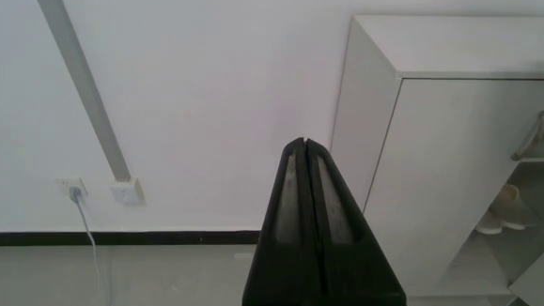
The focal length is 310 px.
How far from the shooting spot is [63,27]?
1.798 ft

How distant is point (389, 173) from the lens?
44.1cm

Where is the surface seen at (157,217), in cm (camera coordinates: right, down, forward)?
(-32.3, 18.2, 87.3)

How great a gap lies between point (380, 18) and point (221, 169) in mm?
475

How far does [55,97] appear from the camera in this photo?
2.092 ft

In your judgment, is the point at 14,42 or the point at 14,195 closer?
the point at 14,42

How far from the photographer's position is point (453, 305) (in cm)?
80.6

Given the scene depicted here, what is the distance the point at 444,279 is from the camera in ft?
2.443

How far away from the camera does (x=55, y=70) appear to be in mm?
602

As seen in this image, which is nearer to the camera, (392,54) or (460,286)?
(392,54)

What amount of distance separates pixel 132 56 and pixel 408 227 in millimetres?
592

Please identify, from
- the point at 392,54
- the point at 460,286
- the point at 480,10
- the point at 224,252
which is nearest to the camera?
the point at 392,54

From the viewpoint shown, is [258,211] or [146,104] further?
[258,211]

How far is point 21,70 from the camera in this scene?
0.604 metres

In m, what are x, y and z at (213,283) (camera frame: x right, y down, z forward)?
(-0.163, 0.366, 0.859)

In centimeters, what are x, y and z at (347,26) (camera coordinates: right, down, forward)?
(13.5, -22.7, 55.8)

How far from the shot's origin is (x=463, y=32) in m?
0.465

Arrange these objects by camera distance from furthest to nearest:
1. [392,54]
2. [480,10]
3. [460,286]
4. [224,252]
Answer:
[224,252] → [460,286] → [480,10] → [392,54]

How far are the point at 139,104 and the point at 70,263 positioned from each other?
22.97 inches

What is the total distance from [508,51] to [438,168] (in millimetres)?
179

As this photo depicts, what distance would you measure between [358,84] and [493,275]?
2.146 feet

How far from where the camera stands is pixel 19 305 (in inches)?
32.31

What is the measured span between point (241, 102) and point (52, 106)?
1.291 feet
